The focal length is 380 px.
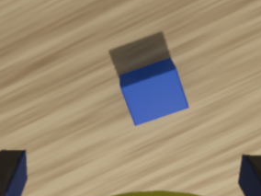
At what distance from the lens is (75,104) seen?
253 mm

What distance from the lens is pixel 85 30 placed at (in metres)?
0.235

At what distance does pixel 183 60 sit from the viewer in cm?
24.6

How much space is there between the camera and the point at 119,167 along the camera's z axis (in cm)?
27.3

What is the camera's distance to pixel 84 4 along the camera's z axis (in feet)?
0.751

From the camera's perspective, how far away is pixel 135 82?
0.225 meters

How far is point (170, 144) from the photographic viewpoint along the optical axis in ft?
0.880

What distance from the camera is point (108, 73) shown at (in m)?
0.247

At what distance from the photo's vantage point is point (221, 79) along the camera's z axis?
0.252 m
